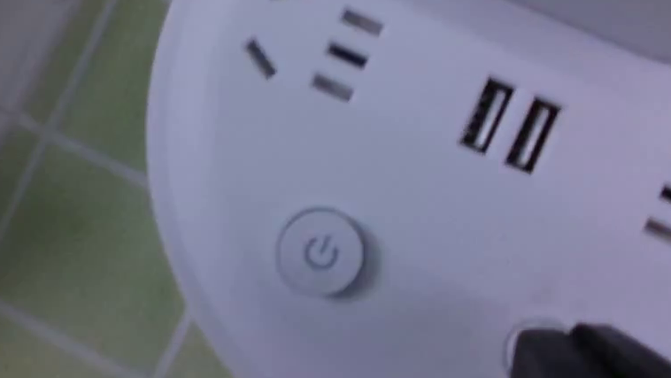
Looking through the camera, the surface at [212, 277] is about 15.7 cm away.
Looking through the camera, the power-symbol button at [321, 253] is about 15.4 cm away.
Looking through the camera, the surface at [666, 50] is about 15.1 cm away.
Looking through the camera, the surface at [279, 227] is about 15.5 cm away.
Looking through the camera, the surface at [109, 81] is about 18.6 cm away.
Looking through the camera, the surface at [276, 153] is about 15.5 cm away.
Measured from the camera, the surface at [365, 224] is 15.5 cm away.
